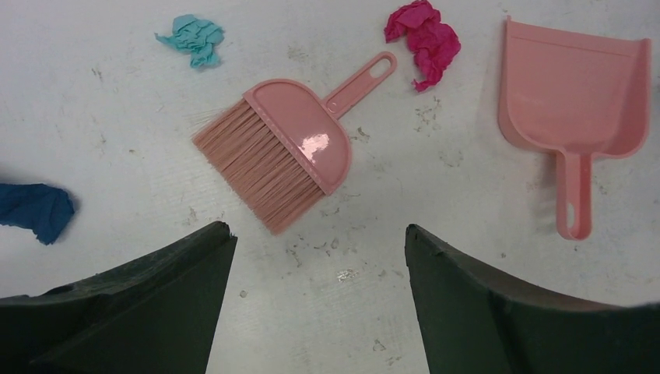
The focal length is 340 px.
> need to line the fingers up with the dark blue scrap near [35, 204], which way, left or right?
left
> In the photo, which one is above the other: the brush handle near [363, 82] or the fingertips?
the brush handle near [363, 82]
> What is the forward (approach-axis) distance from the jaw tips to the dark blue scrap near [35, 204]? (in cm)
9.6 centimeters
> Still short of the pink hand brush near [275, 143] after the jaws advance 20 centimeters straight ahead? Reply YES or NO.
NO
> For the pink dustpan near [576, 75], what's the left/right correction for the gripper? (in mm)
right 250 millimeters
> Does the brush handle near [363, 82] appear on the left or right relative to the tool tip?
right
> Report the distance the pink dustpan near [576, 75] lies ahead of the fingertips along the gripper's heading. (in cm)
22.0 centimeters
